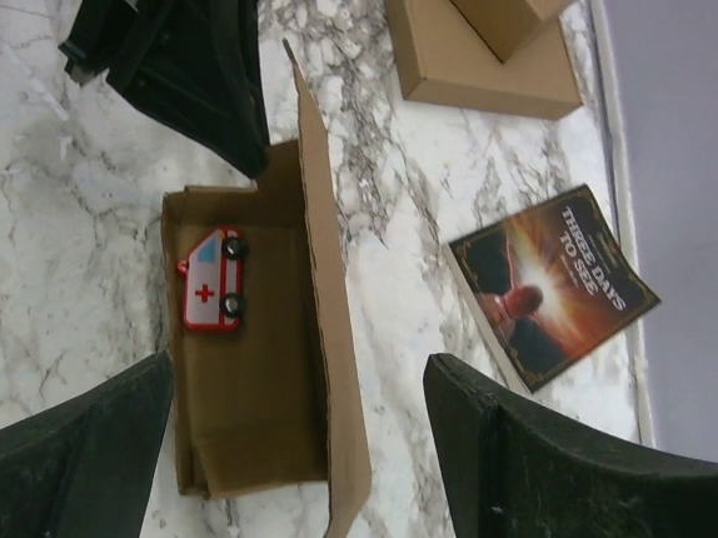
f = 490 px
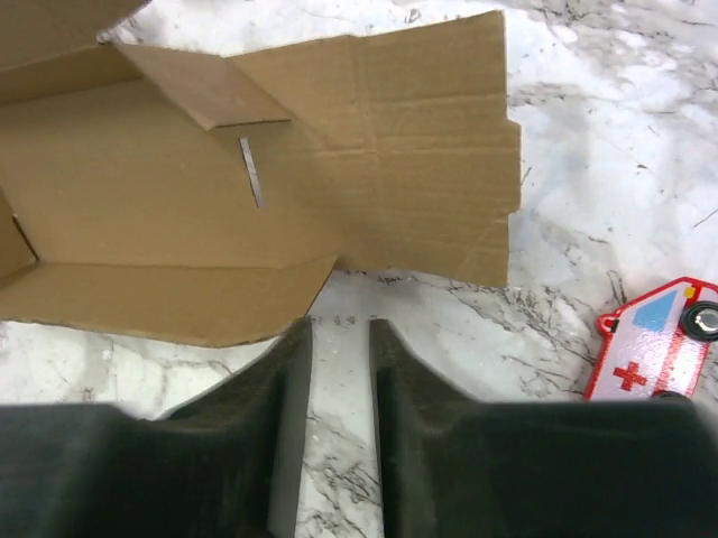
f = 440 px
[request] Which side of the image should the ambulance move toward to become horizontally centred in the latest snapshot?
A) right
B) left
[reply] B
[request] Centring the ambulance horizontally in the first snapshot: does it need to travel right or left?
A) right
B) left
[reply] A
